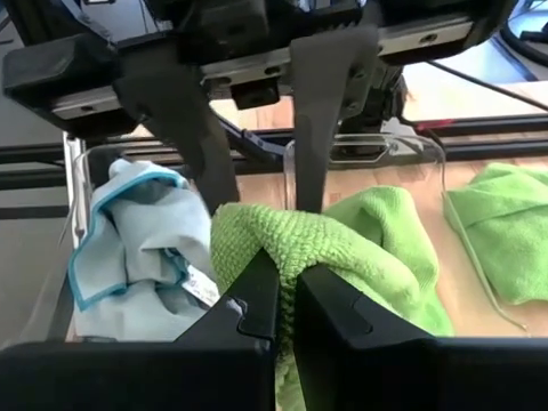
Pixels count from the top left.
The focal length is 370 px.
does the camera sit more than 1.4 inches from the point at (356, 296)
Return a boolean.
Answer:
True
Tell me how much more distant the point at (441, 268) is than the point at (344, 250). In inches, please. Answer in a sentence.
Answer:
The gap is 13.0 inches.
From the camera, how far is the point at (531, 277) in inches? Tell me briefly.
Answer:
Roughly 14.8 inches.
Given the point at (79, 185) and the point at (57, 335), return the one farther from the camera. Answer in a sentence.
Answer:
The point at (79, 185) is the more distant one.
